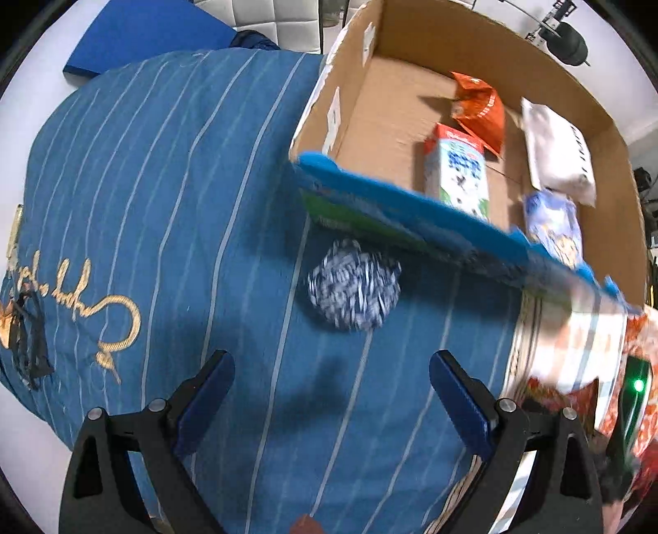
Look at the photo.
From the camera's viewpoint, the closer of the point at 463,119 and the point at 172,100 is the point at 463,119.
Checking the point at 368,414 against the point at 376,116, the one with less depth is the point at 368,414.
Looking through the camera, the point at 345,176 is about 4.1 inches away.
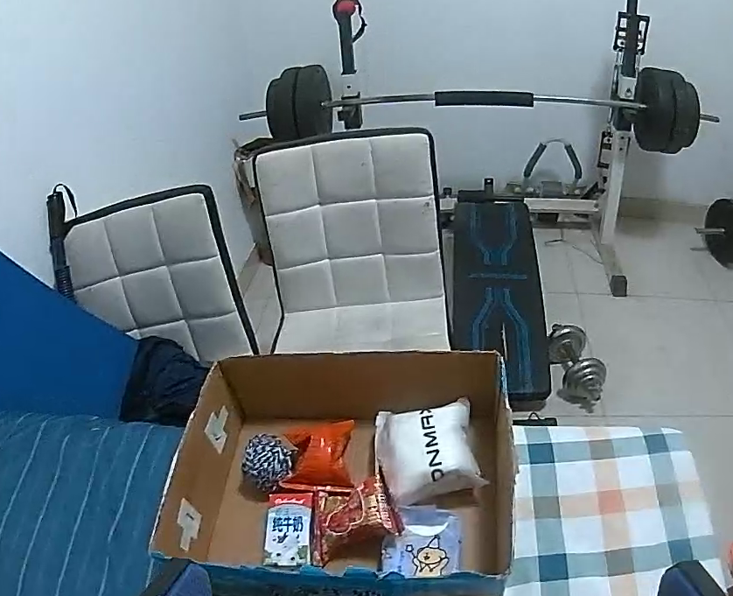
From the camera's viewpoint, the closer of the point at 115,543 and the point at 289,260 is the point at 115,543.
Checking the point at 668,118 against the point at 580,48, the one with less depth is the point at 668,118.
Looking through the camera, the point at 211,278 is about 46.1 inches away.
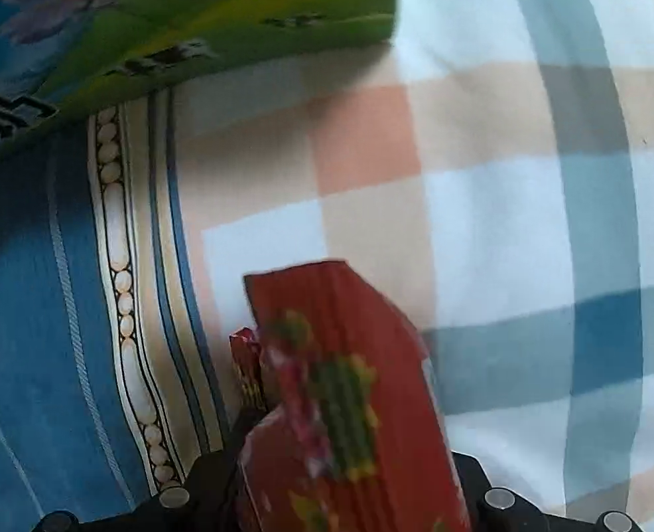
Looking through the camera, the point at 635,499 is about 4.0 inches away.
